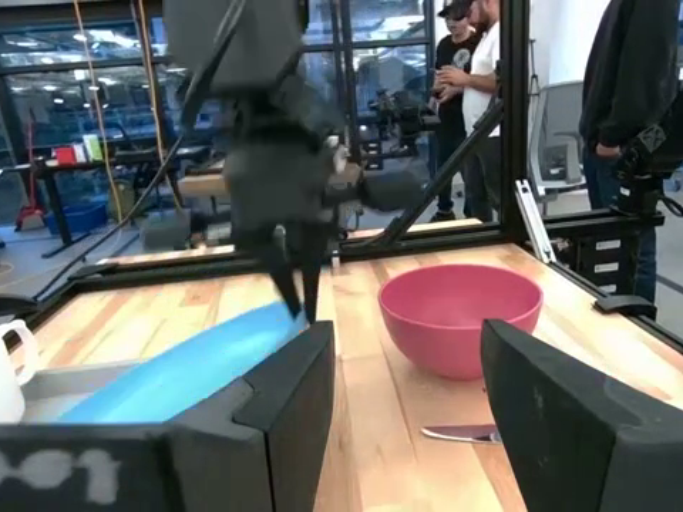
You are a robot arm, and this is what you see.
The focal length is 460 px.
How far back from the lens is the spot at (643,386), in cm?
38.3 cm

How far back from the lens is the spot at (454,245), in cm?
82.1 cm

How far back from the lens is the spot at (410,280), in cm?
48.8 cm

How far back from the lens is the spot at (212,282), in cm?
75.8 cm

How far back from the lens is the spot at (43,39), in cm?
385.3 cm

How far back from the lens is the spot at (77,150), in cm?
366.1 cm

